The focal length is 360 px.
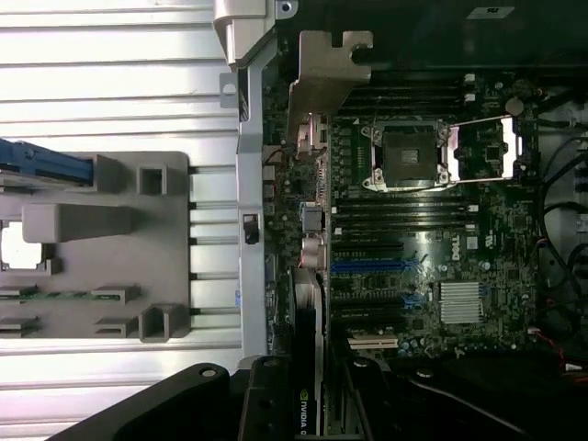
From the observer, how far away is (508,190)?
1.271ft

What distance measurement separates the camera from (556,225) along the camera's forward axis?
1.320ft

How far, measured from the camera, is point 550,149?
39.4 cm

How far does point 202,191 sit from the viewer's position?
403 millimetres

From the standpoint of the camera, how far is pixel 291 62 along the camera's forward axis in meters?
0.354

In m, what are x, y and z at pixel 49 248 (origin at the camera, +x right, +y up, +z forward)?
(-0.266, -0.026, 0.390)

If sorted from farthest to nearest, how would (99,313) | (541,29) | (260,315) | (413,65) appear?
1. (99,313)
2. (413,65)
3. (541,29)
4. (260,315)

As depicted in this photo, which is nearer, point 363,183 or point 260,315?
point 260,315

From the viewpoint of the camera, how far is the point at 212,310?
1.337 ft

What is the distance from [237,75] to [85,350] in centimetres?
35.2

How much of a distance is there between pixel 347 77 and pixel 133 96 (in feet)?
1.167

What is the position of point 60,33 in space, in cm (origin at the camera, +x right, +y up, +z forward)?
(-25.9, 21.2, 39.7)

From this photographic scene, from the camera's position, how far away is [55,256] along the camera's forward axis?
0.397 m

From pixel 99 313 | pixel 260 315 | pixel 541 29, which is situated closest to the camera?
pixel 260 315

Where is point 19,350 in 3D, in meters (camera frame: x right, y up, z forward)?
(-0.311, -0.143, 0.407)

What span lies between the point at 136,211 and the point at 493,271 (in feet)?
1.302

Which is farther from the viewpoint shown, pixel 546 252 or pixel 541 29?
pixel 546 252

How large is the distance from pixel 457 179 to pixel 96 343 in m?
0.435

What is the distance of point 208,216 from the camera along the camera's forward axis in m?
0.404

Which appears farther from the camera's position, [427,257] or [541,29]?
[427,257]

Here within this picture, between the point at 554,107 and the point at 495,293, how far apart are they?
0.708 feet

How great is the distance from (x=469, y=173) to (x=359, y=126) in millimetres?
128

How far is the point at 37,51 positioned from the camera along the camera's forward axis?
39.8 cm
